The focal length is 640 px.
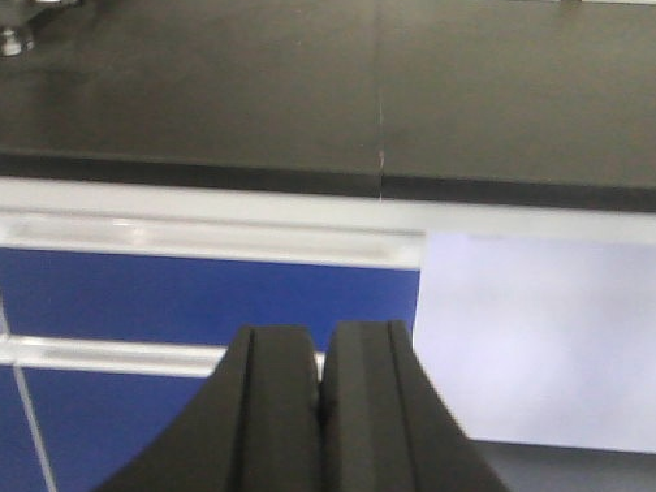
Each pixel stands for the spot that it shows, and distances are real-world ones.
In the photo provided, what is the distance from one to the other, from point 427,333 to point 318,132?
597 mm

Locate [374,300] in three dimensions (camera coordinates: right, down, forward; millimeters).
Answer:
(42, 49, 588)

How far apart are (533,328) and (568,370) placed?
4.44 inches

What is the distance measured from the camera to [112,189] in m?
0.514

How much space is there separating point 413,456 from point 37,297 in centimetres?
59.5

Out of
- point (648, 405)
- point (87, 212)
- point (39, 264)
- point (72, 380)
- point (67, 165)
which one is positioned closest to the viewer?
point (67, 165)

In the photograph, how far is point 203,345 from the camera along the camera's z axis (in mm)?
630

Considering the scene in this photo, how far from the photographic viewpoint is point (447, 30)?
0.782 meters

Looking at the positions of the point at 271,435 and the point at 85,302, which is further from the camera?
the point at 85,302

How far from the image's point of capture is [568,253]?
966 millimetres

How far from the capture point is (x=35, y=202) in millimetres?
532

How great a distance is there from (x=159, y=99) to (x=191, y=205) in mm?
127

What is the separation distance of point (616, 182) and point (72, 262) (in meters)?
0.461

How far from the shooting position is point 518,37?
0.770 meters

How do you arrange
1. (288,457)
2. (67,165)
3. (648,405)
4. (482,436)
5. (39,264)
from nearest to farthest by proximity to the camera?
(288,457) → (67,165) → (39,264) → (648,405) → (482,436)

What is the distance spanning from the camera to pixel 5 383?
0.673m

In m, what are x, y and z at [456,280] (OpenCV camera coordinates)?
(0.198, 0.053, 0.996)

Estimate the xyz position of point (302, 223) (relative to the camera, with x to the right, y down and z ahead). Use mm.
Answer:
(-21, -19, 532)

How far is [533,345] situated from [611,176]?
622 mm

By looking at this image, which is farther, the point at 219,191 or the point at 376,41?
the point at 376,41

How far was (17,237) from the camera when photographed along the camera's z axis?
1.860 feet

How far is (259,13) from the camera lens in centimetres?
82.5
